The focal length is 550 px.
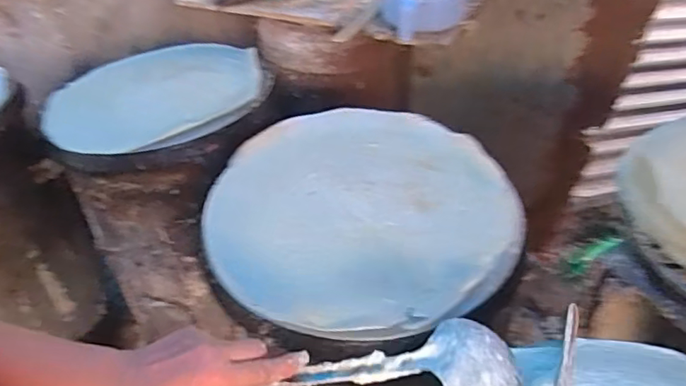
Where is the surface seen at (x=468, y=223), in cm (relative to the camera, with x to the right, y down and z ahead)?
(14.8, 3.6, 65.1)

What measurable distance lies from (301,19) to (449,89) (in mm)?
518

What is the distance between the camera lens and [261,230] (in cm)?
65.1

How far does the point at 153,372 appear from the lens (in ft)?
1.331

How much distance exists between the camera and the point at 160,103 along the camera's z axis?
88.0cm

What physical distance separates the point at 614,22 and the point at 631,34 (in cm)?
4.1

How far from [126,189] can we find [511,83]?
89.4 centimetres

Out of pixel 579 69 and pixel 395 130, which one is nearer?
pixel 395 130

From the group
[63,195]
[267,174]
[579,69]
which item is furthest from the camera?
[579,69]

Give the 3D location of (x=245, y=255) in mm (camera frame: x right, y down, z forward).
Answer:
(-111, 71, 624)

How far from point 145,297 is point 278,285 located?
52.2 centimetres

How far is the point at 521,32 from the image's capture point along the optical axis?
121.5 cm

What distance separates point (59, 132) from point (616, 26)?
3.373ft

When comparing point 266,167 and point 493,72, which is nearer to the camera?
point 266,167

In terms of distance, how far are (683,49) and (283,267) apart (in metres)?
1.564

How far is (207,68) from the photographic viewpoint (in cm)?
99.3

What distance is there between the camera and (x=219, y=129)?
82.3 cm

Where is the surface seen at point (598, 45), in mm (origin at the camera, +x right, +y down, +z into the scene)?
(522, -301, 1128)

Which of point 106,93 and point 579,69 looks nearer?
point 106,93

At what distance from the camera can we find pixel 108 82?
38.38 inches

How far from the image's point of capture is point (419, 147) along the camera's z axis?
2.456ft

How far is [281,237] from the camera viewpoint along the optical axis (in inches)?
25.31

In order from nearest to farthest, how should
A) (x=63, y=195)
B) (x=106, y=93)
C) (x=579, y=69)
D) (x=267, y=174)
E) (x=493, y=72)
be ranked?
(x=267, y=174), (x=106, y=93), (x=63, y=195), (x=579, y=69), (x=493, y=72)
